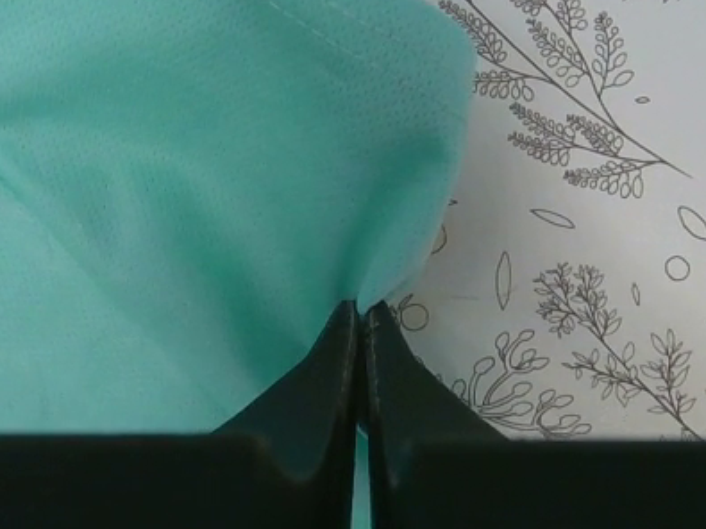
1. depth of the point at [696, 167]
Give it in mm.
160
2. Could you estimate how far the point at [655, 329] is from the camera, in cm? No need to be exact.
17
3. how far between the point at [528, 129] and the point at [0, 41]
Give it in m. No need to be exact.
0.11
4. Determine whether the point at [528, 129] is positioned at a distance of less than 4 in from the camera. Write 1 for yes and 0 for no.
0
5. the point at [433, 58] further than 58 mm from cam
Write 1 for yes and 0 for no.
1
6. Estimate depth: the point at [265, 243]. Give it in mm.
155
